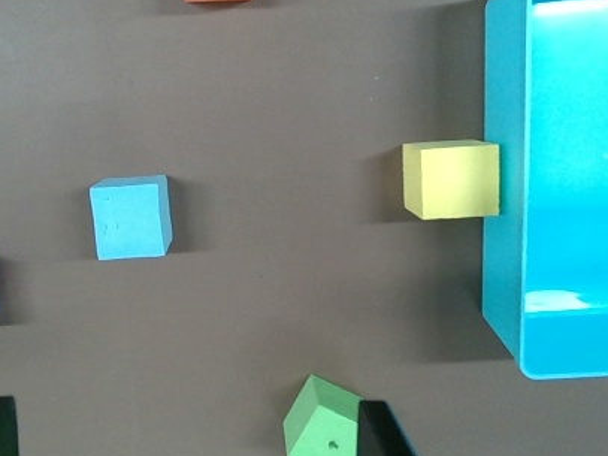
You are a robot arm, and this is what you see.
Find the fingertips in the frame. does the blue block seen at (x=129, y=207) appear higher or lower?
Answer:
higher
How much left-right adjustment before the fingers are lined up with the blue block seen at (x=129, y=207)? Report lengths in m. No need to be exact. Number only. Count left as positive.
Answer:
0.07
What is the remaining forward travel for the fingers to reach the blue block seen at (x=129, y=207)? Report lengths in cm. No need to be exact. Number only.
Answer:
33
